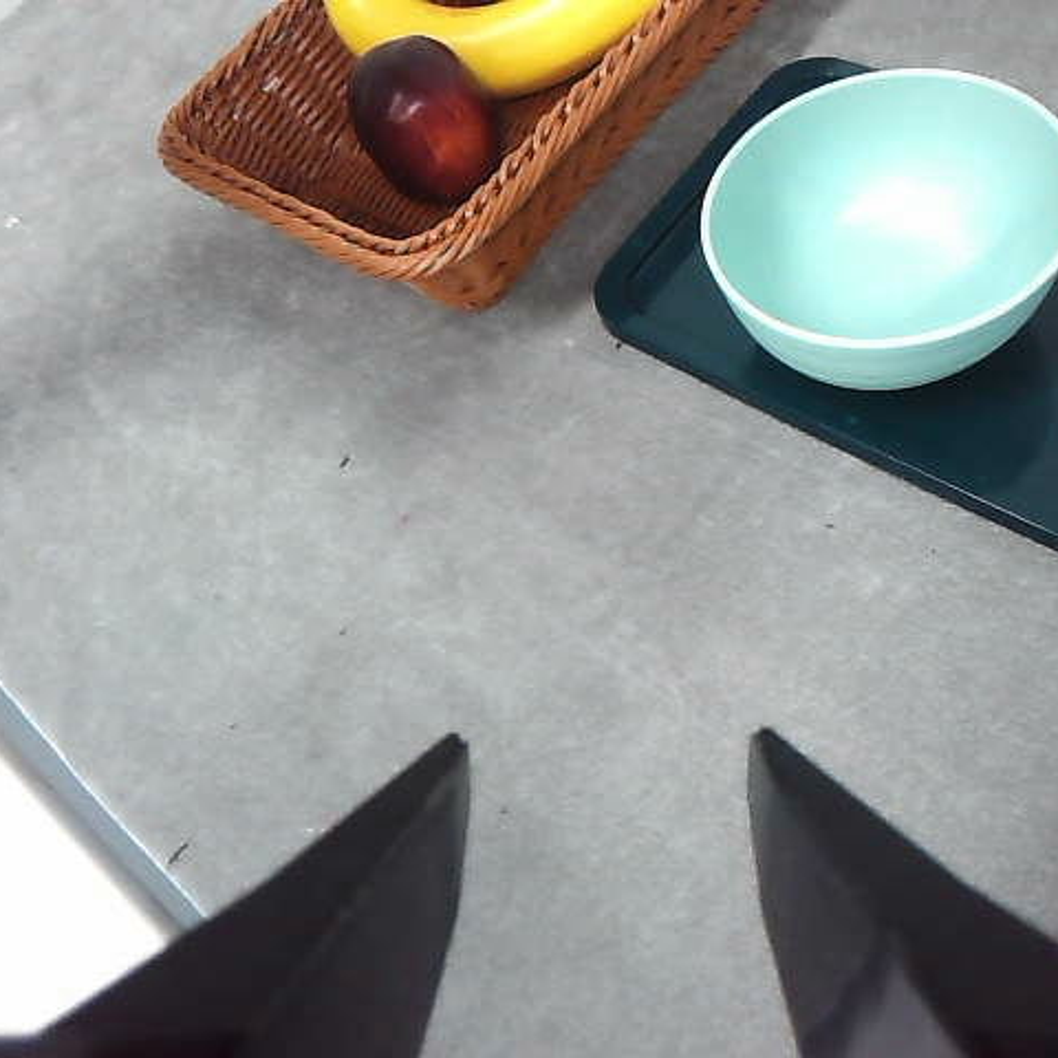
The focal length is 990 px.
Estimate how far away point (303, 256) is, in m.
0.475
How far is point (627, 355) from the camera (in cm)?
39.8
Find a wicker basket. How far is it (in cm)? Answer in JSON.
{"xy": [298, 168], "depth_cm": 48.0}
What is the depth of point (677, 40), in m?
0.427
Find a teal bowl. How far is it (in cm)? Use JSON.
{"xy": [895, 221], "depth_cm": 37.3}
